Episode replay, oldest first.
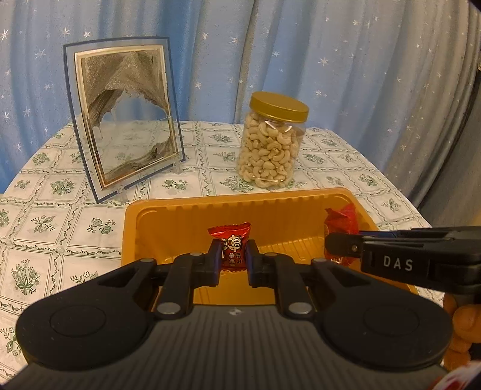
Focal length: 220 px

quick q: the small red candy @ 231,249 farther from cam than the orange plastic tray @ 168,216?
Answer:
No.
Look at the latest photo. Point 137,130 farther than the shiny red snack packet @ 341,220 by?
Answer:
~11.3 cm.
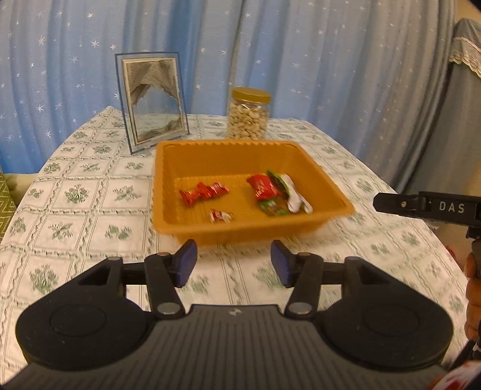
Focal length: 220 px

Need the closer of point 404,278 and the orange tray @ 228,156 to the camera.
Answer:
Point 404,278.
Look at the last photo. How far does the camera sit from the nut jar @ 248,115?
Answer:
~49.5 cm.
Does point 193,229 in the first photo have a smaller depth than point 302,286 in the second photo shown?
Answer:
No.
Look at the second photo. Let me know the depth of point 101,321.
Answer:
~4.7 cm.
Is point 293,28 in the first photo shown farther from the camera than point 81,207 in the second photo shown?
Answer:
Yes.
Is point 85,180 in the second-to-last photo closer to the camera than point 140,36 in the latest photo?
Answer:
Yes.
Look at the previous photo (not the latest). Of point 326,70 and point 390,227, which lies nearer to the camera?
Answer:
Point 390,227.
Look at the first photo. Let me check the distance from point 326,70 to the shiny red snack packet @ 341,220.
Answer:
~57.2 cm.
